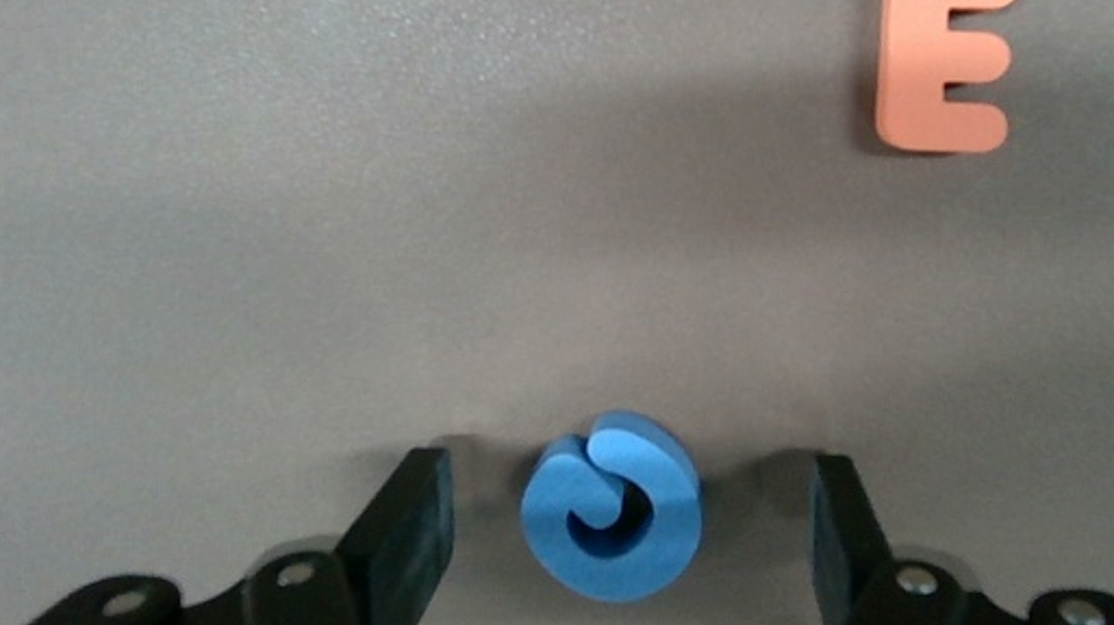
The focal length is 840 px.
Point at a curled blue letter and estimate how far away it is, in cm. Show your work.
Pixel: (611, 504)
Opposite edges: (534, 555), (694, 467)
Apparent span = sqrt((694 - 534)^2 + (555 - 467)^2) = 183 px
Physical span: about 3.3 cm
Distance from the camera = focal length * physical span / apparent span = 840 * 3.3 / 183 = 15.1 cm
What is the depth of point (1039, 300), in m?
0.149
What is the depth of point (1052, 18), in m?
0.143
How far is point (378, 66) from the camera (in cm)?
14.8
